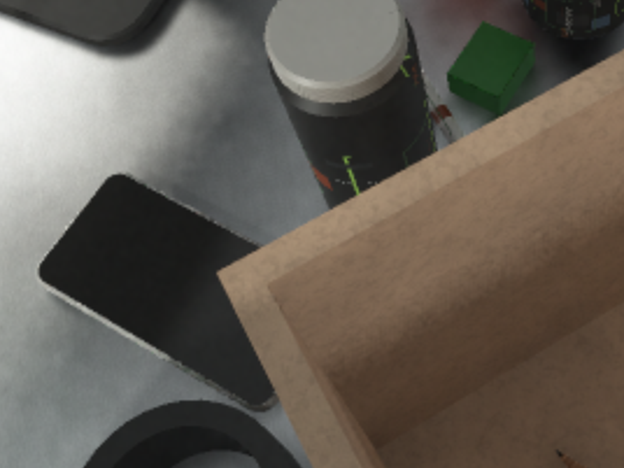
Tell me if the phone at (159,282) is nearer to the camera than 100 centimetres. Format: JSON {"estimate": true}
From where this photo was taken, how far away is the block at (492,68)? Give it in cm. Format: JSON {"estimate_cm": 55.5}
Estimate the distance that separates the block at (492,68) and the phone at (159,282). Give it in cm. Format: JSON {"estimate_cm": 20.5}
Between the spot at pixel (338,147) and the jar at (350,82), how far is it? Give it in cm. Format: JSON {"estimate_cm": 4.8}
Compute the norm of the vector from the spot at pixel (443,180) to the spot at pixel (536,438). Give it in cm. Format: JSON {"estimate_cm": 22.0}
Is the camera closer to the spot at pixel (59,350) than to the jar at (350,82)? Format: JSON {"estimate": false}
For this image, determine the depth of the spot at pixel (338,147). Give it in cm. Format: JSON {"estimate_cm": 45.7}
How far away does the spot at pixel (443,180) sit from the point where this was shot? Give it in cm. Format: JSON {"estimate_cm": 31.3}
